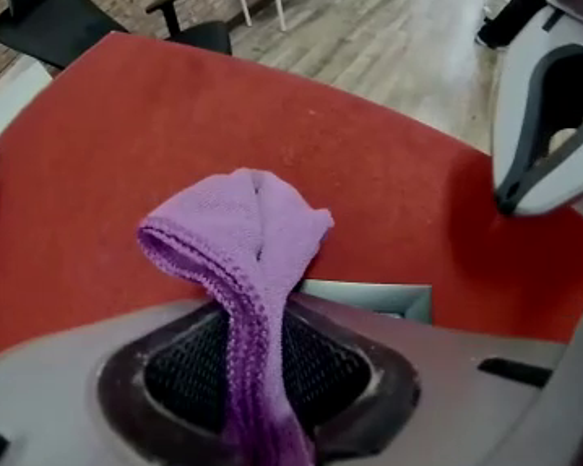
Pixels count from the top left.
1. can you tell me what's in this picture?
a purple cloth hangs over part of a grey and black robot, with a red tabletop behind it and black chairs on a wood-look floor in the background.
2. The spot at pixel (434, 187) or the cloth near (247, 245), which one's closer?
The cloth near (247, 245) is nearer.
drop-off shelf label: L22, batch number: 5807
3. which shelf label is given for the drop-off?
the drop-off shelf label is L22.
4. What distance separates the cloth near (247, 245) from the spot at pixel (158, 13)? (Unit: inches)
That's roughly 72.7 inches.
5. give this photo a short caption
a robot's wrist view of a purple cloth over a red table.
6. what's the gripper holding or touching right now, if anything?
a purple cloth
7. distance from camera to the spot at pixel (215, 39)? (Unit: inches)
30.3 inches from the camera.
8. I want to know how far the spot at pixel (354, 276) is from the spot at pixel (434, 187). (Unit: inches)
approx 3.3 inches
